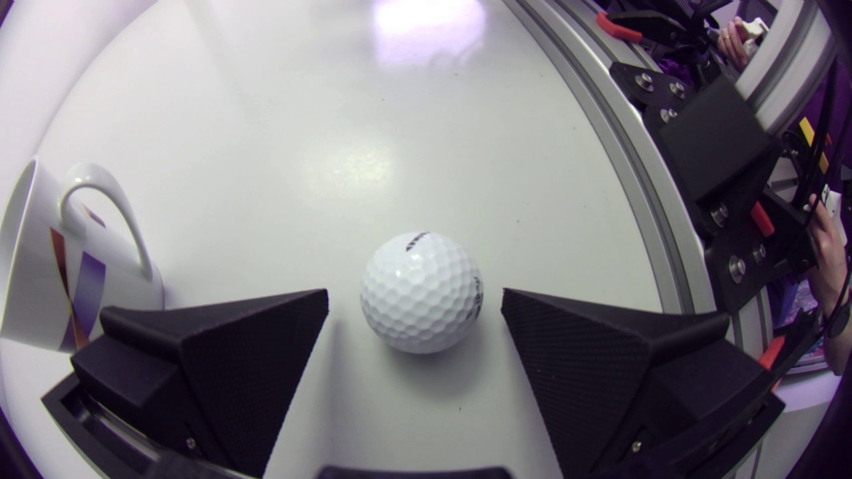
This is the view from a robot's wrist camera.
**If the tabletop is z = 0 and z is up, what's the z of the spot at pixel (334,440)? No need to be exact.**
~0 inches.

